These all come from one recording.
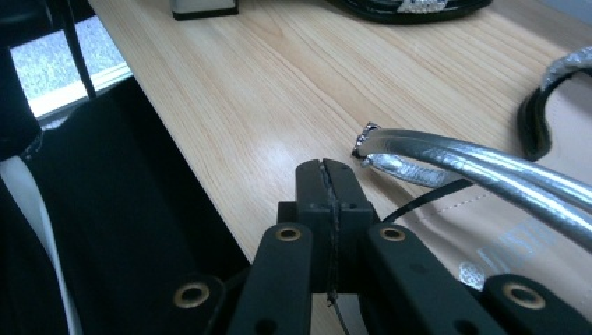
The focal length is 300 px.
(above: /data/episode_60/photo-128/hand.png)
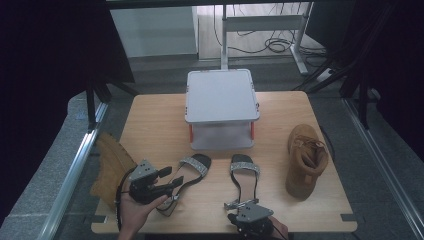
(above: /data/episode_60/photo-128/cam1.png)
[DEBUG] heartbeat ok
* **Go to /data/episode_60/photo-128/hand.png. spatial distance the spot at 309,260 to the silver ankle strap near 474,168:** 2.2 inches.
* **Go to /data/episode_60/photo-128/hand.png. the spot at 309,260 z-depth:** 2.5 inches.
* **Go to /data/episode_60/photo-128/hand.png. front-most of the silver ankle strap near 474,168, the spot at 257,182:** The silver ankle strap near 474,168.
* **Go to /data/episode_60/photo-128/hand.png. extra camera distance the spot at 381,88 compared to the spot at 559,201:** 4.2 inches.
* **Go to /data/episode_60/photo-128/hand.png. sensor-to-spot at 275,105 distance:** 7.0 inches.
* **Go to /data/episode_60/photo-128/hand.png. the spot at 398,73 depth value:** 7.6 inches.
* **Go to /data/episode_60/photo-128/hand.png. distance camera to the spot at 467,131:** 6.6 inches.
